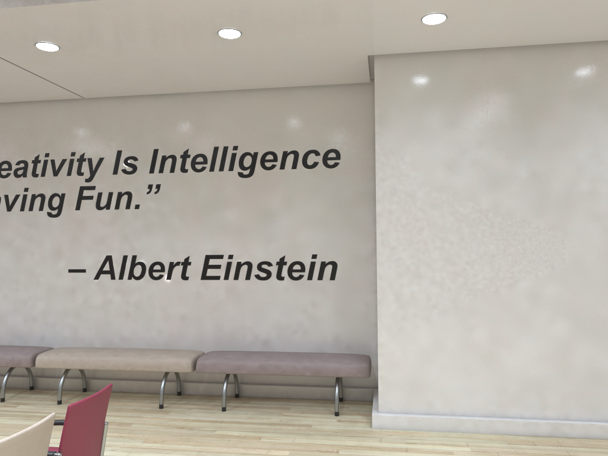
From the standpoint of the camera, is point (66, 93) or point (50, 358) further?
point (66, 93)

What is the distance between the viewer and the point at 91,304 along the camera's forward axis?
6.34m

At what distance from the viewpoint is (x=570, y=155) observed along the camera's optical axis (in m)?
4.74

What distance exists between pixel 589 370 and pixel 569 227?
1.27m

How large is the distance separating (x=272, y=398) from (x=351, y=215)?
223 cm

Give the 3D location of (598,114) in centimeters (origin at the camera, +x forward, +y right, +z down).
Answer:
(472, 264, -102)

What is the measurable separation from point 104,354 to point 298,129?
10.8ft

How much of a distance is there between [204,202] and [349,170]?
5.66ft

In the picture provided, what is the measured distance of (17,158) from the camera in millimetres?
6537

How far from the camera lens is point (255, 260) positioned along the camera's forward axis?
6.04 meters

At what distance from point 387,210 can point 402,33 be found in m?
1.57

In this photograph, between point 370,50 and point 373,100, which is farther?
point 373,100

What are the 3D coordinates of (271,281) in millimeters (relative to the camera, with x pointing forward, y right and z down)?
(6002, -369, 600)

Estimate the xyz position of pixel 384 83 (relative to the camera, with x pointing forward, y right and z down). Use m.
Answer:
(5.02, 0.77, -1.38)

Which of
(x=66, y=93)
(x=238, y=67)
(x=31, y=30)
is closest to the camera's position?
(x=31, y=30)

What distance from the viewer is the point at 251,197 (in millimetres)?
6064

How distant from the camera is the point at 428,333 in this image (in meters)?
4.89

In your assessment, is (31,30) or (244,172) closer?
(31,30)

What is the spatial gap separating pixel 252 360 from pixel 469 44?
12.2 ft

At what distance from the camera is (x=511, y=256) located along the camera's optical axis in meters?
4.80

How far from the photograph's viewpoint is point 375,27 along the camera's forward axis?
4345 mm

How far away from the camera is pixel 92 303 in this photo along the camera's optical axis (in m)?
6.33

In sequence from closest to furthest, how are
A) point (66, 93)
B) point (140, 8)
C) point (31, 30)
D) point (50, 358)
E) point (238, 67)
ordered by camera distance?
point (140, 8) < point (31, 30) < point (238, 67) < point (50, 358) < point (66, 93)
